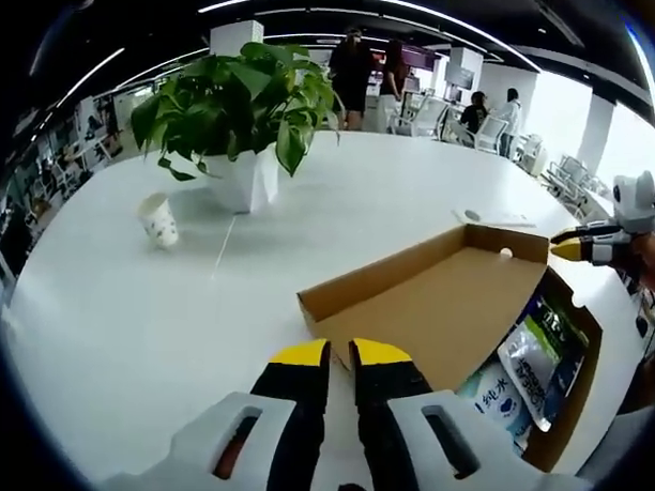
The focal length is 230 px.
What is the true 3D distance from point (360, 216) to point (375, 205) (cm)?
5.2 cm
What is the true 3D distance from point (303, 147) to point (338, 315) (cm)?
20.9 cm
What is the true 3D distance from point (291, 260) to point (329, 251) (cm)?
5.8 cm
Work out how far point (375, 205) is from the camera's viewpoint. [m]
0.434 m
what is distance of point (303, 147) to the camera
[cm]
27.0 cm
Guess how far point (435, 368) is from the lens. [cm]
14.1 cm
